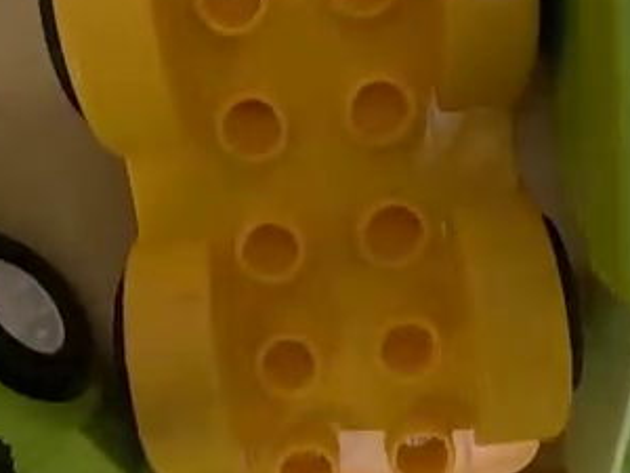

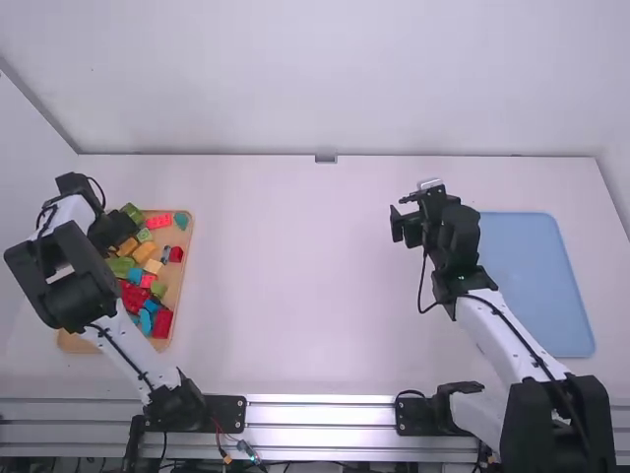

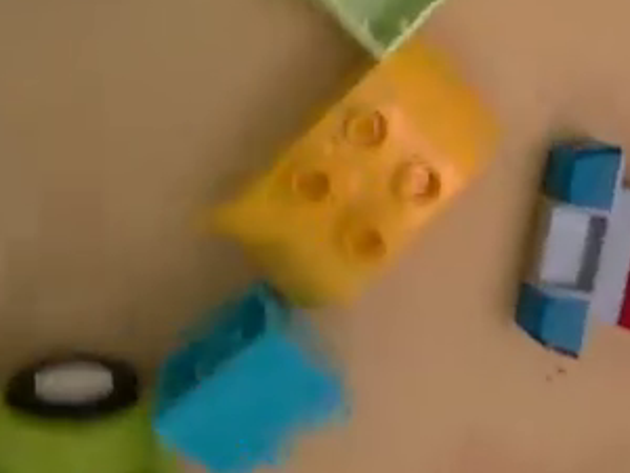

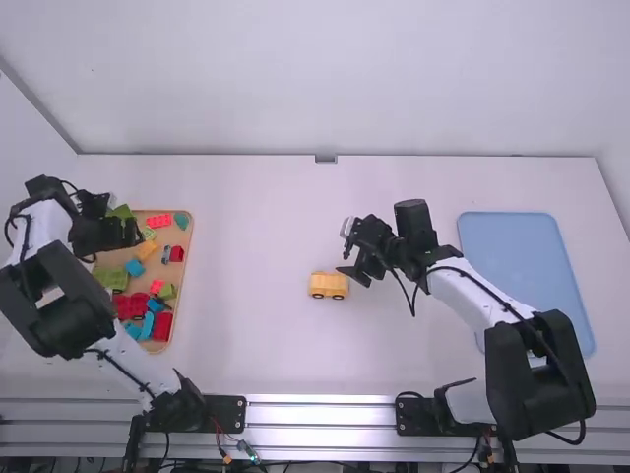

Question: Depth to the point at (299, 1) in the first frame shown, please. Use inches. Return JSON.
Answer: {"value_in": 4.0}

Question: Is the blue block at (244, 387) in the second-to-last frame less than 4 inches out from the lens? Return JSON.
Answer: {"value": false}

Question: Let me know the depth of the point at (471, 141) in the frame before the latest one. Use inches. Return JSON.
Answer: {"value_in": 7.0}

